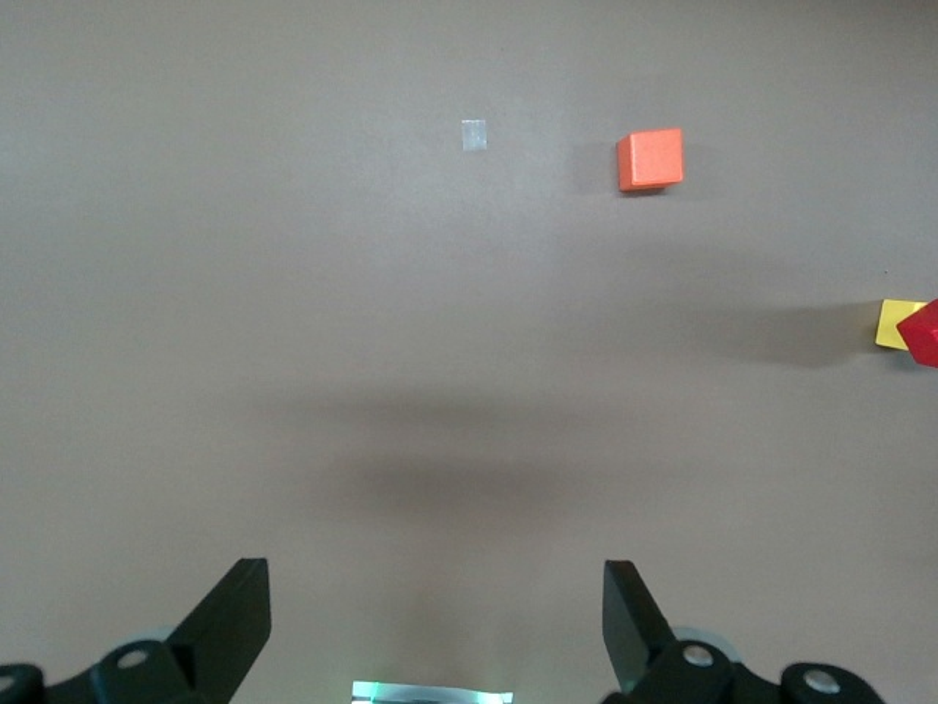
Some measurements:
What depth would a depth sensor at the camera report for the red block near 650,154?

21.3 inches

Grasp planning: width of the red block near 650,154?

2.3 inches

